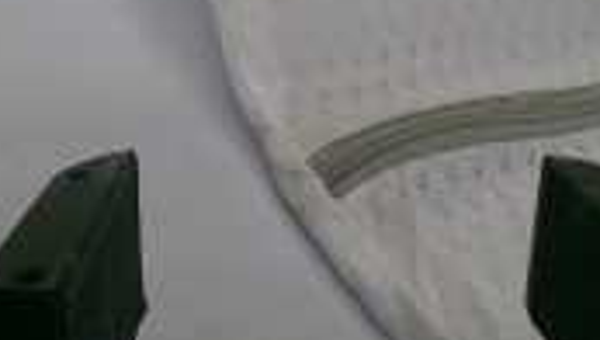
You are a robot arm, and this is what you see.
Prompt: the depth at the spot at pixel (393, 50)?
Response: Maybe 203mm.

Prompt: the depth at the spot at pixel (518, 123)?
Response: Maybe 203mm.

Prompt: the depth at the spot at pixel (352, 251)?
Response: Maybe 164mm.

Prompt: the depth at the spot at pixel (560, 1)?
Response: Maybe 224mm.

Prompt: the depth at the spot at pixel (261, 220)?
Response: Maybe 171mm.

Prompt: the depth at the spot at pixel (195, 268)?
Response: Maybe 161mm.

